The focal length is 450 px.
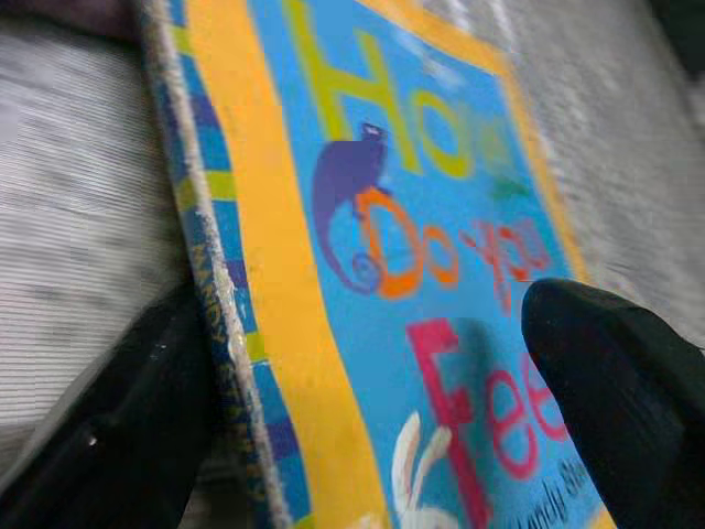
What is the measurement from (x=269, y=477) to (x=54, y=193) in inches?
2.44

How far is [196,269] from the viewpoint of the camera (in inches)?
2.92

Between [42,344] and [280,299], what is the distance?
38 mm

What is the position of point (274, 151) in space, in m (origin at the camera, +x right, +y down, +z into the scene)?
(-0.017, -0.023, 0.089)

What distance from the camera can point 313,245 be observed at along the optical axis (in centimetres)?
8.7

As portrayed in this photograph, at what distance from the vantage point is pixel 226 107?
0.275ft

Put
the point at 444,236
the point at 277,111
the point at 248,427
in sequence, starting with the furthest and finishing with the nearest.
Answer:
the point at 444,236
the point at 277,111
the point at 248,427

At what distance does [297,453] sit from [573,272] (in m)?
0.13

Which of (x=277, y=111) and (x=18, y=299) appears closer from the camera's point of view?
(x=18, y=299)

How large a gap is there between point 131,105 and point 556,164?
18.5 centimetres

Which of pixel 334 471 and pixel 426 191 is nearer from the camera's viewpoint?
pixel 334 471

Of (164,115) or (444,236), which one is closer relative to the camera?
(164,115)

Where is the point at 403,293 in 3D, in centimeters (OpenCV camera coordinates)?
(1.0, 0.7, 10.3)

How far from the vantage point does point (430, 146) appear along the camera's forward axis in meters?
0.13

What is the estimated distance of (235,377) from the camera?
0.07 metres

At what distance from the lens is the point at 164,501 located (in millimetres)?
65

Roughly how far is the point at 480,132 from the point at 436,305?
0.08 meters

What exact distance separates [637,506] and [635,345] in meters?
0.02

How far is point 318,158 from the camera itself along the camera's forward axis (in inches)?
3.83

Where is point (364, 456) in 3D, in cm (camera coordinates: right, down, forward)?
(0.1, 3.5, 8.0)

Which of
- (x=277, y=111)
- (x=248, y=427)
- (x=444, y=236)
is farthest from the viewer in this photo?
(x=444, y=236)

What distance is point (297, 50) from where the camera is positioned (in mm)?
104

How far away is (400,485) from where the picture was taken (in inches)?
3.29
